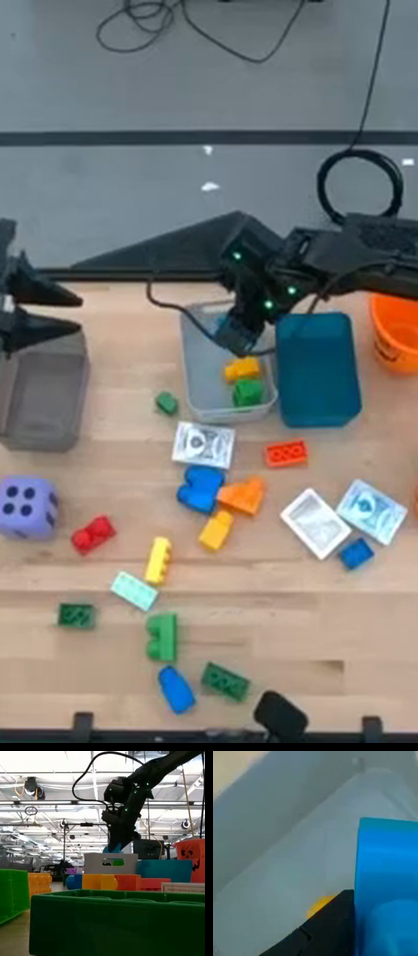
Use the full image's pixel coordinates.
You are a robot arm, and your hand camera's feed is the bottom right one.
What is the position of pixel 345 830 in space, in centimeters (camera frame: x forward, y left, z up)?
(21.0, -2.1, 1.6)

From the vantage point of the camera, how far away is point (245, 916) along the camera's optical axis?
0.745ft

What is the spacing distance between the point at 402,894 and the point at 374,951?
0.068 ft

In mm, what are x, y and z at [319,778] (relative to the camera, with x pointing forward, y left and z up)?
(185, -3, 45)

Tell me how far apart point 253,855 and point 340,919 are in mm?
147

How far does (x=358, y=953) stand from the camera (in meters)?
0.087

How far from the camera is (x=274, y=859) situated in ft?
0.729

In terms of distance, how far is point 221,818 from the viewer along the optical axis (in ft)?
0.528

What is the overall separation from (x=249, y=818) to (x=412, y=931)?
0.414ft

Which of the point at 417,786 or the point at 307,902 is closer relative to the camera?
the point at 417,786

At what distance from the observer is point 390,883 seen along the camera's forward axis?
0.283 ft

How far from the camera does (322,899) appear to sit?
20.8 cm

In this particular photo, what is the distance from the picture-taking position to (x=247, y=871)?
0.744 feet

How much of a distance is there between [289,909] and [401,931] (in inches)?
5.98

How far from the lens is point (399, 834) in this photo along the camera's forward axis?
0.095 metres

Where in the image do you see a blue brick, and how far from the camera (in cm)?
(406, 881), 8.6 cm

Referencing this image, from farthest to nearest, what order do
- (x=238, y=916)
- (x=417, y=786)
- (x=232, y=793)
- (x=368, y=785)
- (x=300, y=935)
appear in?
(x=238, y=916) > (x=368, y=785) > (x=417, y=786) > (x=232, y=793) > (x=300, y=935)

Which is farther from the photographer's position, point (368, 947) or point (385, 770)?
point (385, 770)
